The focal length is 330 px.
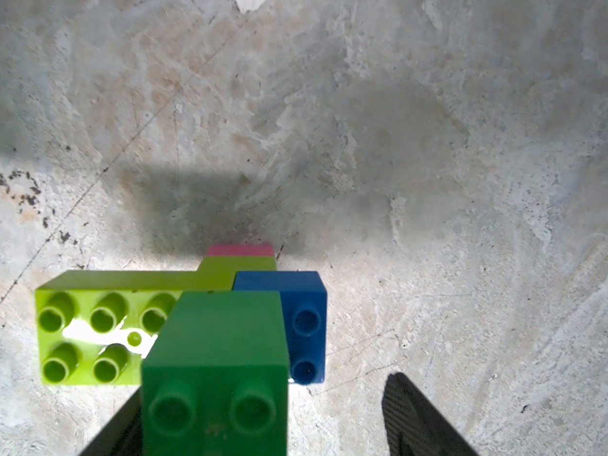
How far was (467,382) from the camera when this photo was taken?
198 mm

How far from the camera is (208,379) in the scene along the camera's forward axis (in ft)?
0.220

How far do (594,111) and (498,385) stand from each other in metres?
0.145

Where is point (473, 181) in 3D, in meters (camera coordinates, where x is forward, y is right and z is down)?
(0.177, 0.085, -0.023)

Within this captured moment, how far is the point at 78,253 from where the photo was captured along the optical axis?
0.148 metres

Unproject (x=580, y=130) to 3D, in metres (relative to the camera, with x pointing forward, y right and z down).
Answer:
(0.182, 0.140, -0.048)

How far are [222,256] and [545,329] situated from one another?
182 mm

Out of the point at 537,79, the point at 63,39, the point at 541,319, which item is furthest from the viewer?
the point at 541,319

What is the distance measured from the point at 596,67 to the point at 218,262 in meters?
0.207

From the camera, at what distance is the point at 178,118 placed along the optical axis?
5.72 inches

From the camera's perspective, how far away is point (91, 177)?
0.469 ft

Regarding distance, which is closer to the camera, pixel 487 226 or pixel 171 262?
pixel 171 262

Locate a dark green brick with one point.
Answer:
(215, 397)

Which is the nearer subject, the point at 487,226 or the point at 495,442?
the point at 487,226

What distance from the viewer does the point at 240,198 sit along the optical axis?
157mm

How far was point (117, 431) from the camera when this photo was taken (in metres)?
0.071

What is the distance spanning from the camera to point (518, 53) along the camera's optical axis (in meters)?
0.169

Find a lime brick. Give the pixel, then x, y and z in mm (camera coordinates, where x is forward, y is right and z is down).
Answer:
[96, 321], at (103, -69, 29)

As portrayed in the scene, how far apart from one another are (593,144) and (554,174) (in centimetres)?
2.4
